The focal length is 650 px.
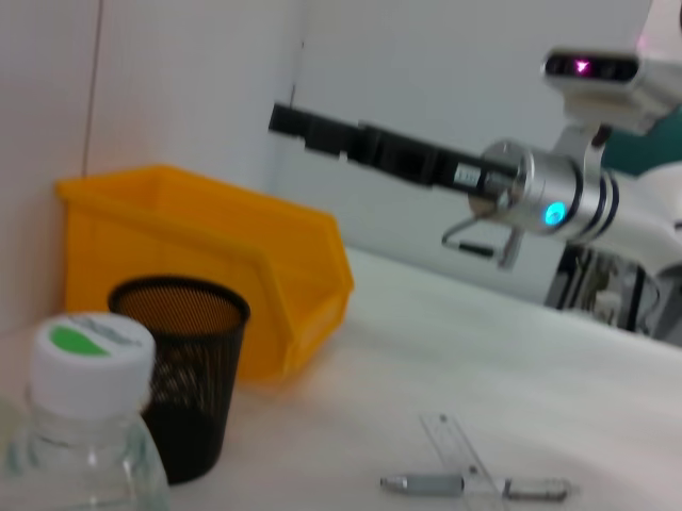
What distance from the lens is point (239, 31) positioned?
0.701m

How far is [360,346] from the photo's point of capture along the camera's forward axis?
2.015 ft

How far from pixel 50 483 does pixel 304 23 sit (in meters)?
0.764

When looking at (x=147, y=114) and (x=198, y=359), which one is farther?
(x=147, y=114)

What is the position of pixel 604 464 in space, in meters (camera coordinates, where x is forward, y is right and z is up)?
(0.507, 0.210, -0.160)

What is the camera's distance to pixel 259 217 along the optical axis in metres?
0.596

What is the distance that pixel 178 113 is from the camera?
2.099 ft

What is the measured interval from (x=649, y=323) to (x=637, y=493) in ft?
5.079

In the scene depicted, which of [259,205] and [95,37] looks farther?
[259,205]

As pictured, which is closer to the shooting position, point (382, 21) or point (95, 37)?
point (95, 37)

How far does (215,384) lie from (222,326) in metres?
0.048

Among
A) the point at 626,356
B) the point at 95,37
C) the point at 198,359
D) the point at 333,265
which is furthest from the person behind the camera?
the point at 626,356

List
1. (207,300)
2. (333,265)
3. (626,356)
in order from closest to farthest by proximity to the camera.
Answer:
(207,300)
(333,265)
(626,356)

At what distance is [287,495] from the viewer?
0.400 metres

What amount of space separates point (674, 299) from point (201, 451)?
1858 mm

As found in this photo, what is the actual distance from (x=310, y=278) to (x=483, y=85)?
37.8 centimetres

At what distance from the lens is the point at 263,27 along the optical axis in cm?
75.0

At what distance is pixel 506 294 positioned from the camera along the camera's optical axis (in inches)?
34.15

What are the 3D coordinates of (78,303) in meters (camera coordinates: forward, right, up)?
(0.541, -0.211, -0.038)

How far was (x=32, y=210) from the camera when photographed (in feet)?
1.619

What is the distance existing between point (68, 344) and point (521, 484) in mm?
361

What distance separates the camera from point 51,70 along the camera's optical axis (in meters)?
0.468

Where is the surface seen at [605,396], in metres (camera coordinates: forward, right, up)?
(0.621, 0.258, -0.132)
